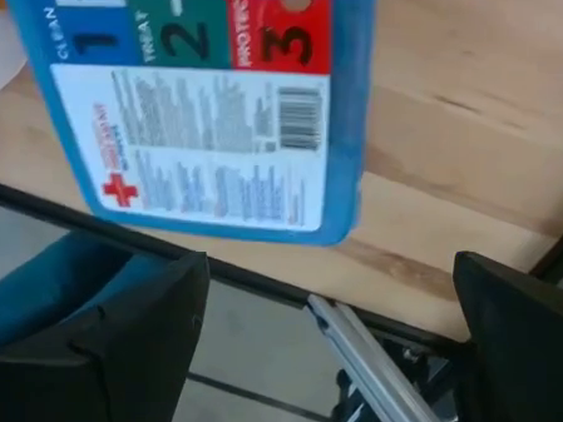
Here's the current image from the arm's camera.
Q1. I need to know which of point (30, 368) and point (502, 54) is farther from the camera. Format: JSON
A1. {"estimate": "point (502, 54)"}

Q2. I want to know how far the flat box at (199, 100) is from the camera. (Unit: metres) No need to be exact. Format: JSON
A2. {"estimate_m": 0.16}

Q3. Depth check: which is nearer the camera, point (396, 61) or point (233, 408)? Format: JSON
A3. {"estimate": "point (396, 61)"}

Q4. If I'm looking through this camera, how far away is point (418, 401), in metres? No need to be exact. Format: JSON
A4. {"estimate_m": 0.22}

Q5. Is point (480, 0) more distant from the camera than 0.08 m? Format: JSON
A5. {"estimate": true}

